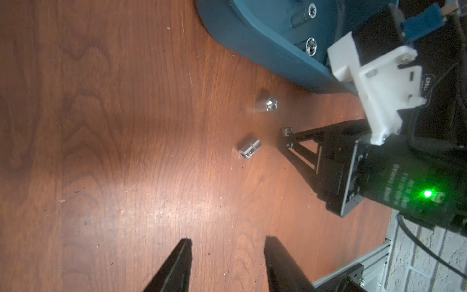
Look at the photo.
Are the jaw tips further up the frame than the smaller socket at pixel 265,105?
no
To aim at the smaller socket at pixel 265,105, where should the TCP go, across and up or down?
4.0 centimetres to the right, 4.3 centimetres up
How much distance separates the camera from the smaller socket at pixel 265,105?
18.9 centimetres
